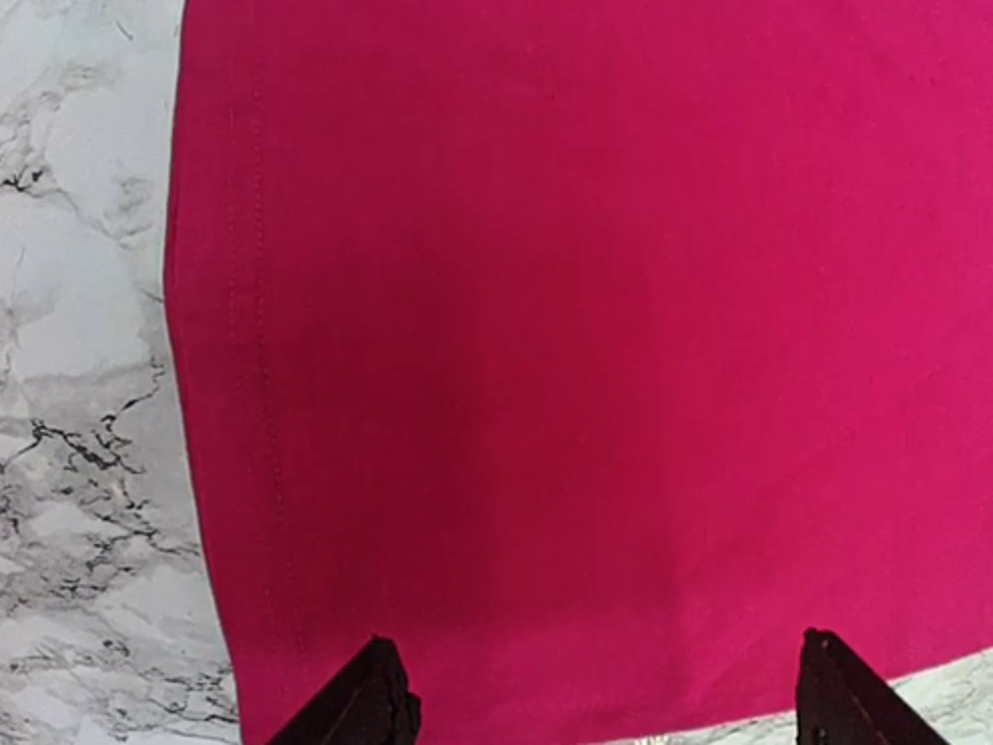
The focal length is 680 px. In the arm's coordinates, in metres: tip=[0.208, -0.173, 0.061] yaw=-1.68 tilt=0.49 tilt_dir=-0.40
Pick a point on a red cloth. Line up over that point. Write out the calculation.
Red cloth: pixel (697, 237)
Where the gripper would land: (568, 564)
Offset right in the picture ≈ 0.031 m
Offset up in the picture ≈ 0.074 m
Picture right, in the arm's axes = (cos(yaw), sin(yaw)) = (cos(-1.68), sin(-1.68)) = (-0.109, -0.994)
Picture up, in the arm's axes = (-sin(yaw), cos(yaw)) = (0.994, -0.109)
Move = offset right × picture right + offset up × picture up = 0.031 × (-0.109, -0.994) + 0.074 × (0.994, -0.109) = (0.070, -0.039) m
New position = tip + move = (0.208, -0.173) + (0.070, -0.039) = (0.278, -0.212) m
Distance to move = √(0.070² + (-0.039)²) = 0.080 m
Already lined up (within 0.02 m)? 0.080 ≥ 0.02, so no
